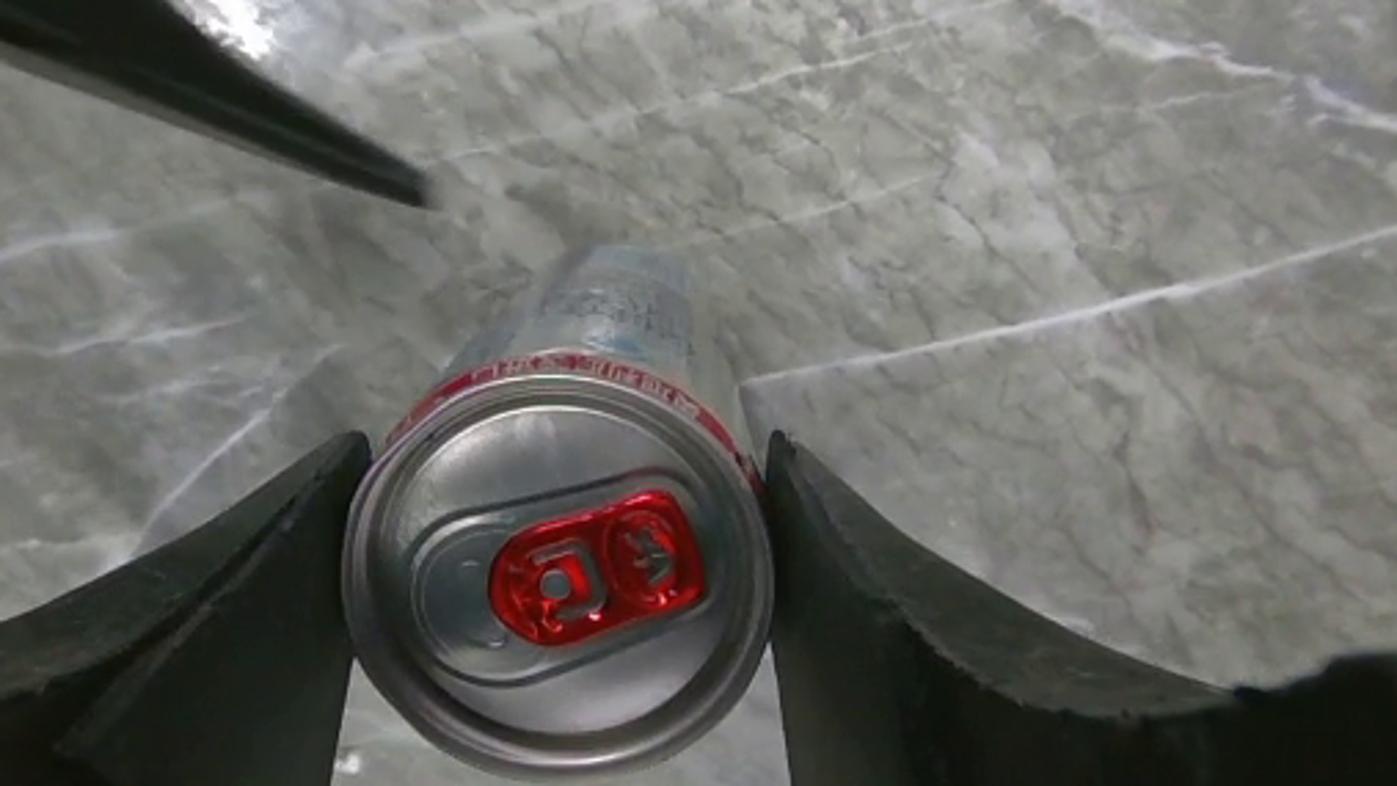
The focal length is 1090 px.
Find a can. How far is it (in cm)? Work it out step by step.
Location: (555, 552)
Endpoints: (344, 553), (757, 484)
Size in the image = sqrt((757 - 344)**2 + (553 - 484)**2) = 419 px
Physical size ~ 4.8 cm
Depth = focal length * physical size / size in the image = 1090 * 4.8 / 419 = 12.5 cm
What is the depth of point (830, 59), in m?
0.265
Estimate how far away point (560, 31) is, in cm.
26.8
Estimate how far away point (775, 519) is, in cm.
13.0
